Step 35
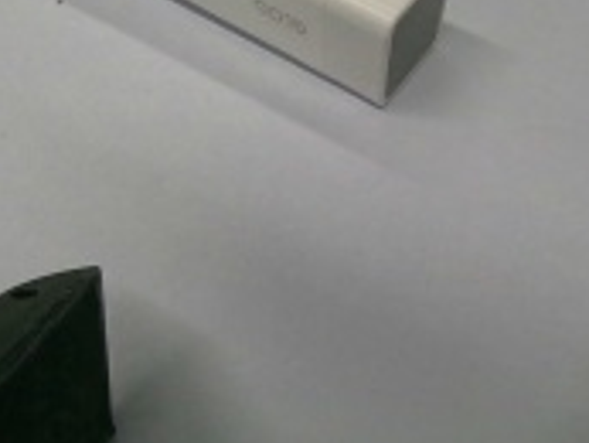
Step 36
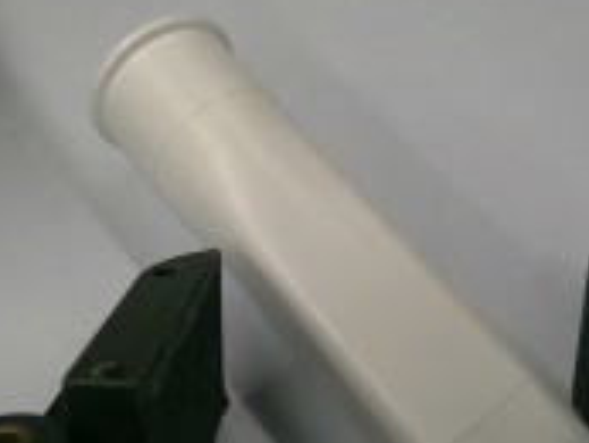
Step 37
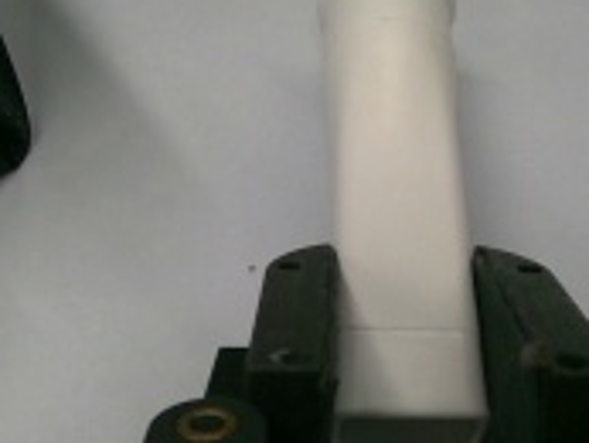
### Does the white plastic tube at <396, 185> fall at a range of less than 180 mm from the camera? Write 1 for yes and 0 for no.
1

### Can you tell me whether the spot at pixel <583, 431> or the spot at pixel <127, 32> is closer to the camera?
the spot at pixel <583, 431>

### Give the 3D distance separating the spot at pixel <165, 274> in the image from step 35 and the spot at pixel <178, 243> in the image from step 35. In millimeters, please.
6 mm

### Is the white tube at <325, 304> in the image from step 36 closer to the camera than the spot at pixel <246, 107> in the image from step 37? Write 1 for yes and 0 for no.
1

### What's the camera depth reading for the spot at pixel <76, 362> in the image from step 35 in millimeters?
78 mm

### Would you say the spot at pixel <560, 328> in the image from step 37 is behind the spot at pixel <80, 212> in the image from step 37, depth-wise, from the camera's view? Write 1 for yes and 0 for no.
0

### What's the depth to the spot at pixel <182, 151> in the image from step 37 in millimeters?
149 mm

